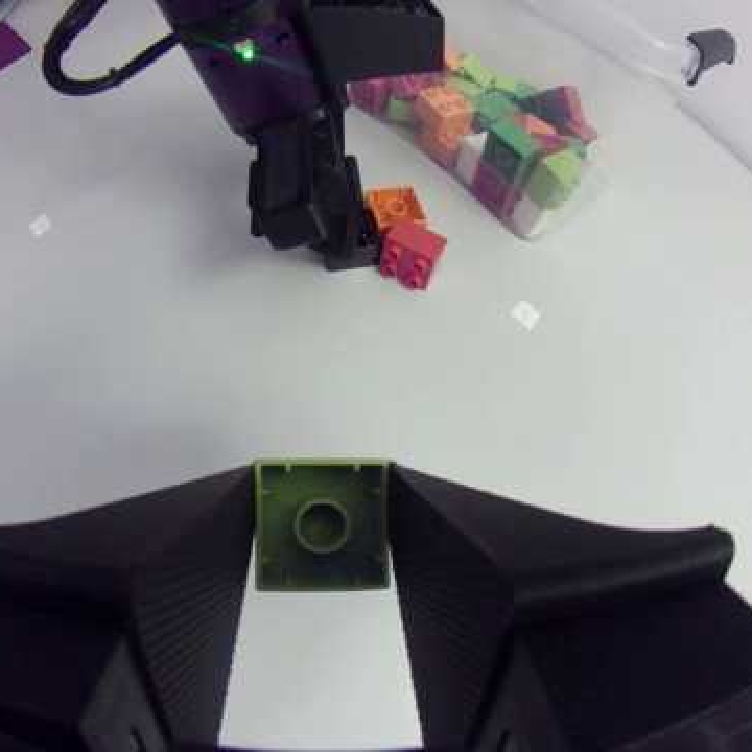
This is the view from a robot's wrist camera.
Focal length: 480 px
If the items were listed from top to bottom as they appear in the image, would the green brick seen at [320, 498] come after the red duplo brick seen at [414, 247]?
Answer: yes
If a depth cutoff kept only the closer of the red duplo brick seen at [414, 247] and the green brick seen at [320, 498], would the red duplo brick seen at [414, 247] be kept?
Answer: no
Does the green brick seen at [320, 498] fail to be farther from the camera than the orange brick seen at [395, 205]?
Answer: yes
